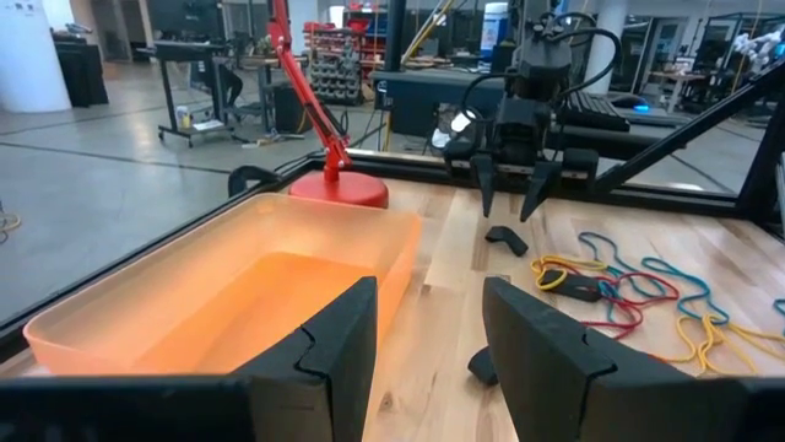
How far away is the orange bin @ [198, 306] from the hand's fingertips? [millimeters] Estimated at 310 mm.
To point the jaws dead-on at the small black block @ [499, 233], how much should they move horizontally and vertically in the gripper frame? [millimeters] Move the gripper 119 mm right and 127 mm down.
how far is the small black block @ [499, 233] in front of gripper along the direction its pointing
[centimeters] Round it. Roughly 37 cm ahead of the tips.
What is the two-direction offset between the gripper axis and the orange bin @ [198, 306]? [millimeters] In the gripper's own frame, pointing the fingers straight at the orange bin @ [198, 306] calls for a shift of 187 mm left and 133 mm down.
